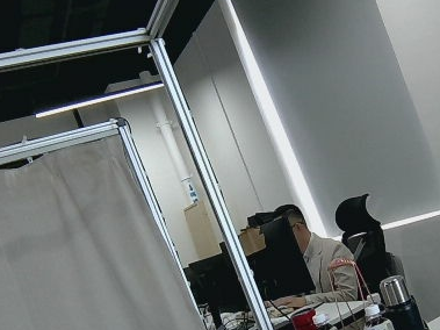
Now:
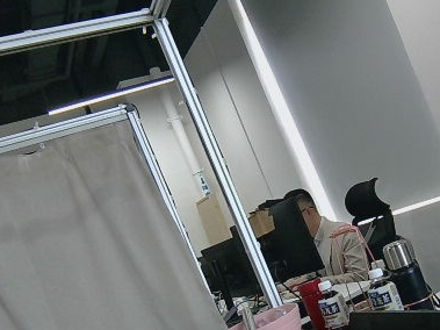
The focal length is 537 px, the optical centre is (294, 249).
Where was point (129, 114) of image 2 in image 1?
[120, 129]
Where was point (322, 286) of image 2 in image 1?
[316, 319]
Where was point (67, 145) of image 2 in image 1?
[56, 160]
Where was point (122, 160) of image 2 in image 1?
[112, 177]
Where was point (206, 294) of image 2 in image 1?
[194, 315]
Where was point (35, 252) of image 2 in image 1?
[20, 270]
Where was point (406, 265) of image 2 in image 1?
[403, 302]
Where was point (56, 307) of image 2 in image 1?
[40, 327]
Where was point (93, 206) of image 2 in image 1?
[81, 223]
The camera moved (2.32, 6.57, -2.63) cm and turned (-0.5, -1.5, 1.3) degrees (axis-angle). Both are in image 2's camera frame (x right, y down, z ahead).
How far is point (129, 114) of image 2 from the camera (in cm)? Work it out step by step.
In image 1: (120, 129)
Lens distortion: small
With the camera's turn undone = (120, 129) rotated by (0.5, 1.5, -1.3) degrees = (132, 129)
Parallax in y = 129 − 114 = 15 px
Pixels from centre = 129 − 249 = -120 px
Depth = (focal length × move down − pixels from centre × move ahead) / parallax = (537 × 6.57 − (-120) × (-2.63)) / 15 = (3528.09 − 315.6) / 15 = 3212.49 / 15 = 214.2 cm
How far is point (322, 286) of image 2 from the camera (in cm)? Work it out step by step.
In image 1: (316, 319)
Lens distortion: small
With the camera's turn undone = (316, 319) rotated by (0.5, 1.5, -1.3) degrees = (332, 314)
Parallax in y = 314 − 286 = 28 px
Pixels from centre = 314 − 249 = 65 px
Depth = (focal length × move down − pixels from centre × move ahead) / parallax = (537 × 6.57 − 65 × (-2.63)) / 28 = (3528.09 − (-170.95)) / 28 = 3699.04 / 28 = 132.1 cm
